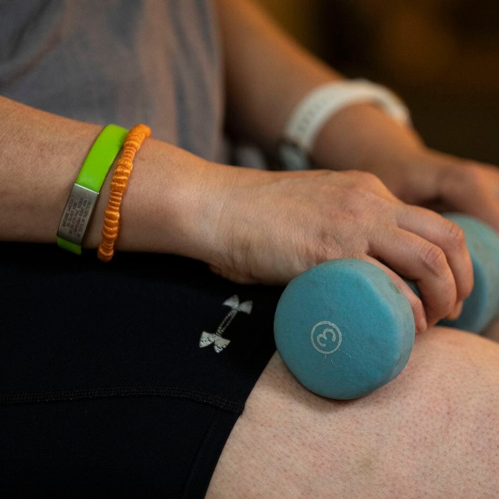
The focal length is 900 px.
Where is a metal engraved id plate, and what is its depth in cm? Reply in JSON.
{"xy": [77, 213], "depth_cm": 39.5}
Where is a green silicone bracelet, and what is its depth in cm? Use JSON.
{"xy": [89, 187], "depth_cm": 39.1}
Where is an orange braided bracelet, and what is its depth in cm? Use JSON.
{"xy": [119, 190], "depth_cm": 39.2}
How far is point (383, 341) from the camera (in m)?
0.353
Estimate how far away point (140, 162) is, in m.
0.400
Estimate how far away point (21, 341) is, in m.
0.384
